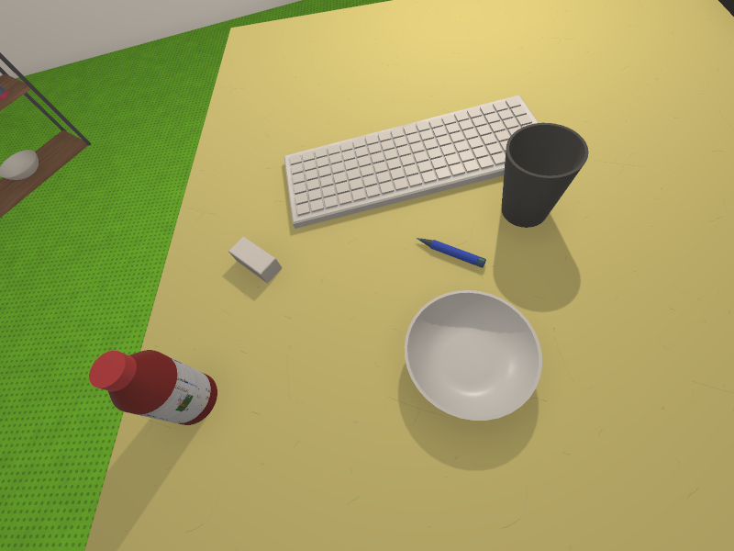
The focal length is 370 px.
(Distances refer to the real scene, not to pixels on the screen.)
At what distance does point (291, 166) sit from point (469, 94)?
300 mm

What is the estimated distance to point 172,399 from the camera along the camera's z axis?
333 mm

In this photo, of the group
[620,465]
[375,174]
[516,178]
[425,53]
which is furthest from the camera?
[425,53]

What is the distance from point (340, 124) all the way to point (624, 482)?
1.831 ft

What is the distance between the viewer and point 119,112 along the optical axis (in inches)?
78.06

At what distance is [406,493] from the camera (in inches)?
13.09

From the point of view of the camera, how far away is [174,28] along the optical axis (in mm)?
2278

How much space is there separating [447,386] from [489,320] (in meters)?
0.08

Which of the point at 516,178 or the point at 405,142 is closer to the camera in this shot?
the point at 516,178

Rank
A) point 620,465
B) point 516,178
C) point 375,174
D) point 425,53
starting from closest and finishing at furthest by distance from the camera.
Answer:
point 620,465
point 516,178
point 375,174
point 425,53

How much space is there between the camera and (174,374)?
0.33 metres

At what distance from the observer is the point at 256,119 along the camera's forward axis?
61.8cm

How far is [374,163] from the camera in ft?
1.68

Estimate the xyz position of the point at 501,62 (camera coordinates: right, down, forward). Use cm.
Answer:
(21.8, -34.5, 60.0)

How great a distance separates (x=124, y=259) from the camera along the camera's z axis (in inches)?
58.35

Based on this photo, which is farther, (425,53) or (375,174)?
(425,53)

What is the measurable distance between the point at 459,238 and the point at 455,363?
15.6 centimetres

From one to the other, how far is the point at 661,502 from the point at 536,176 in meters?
0.30

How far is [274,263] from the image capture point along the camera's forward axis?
0.45 meters

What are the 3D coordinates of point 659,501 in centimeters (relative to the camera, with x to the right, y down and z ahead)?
(24.1, 18.7, 30.5)

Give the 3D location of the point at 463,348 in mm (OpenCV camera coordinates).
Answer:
(100, 76, 384)

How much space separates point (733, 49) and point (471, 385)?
0.64 meters

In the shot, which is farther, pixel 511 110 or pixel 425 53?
pixel 425 53
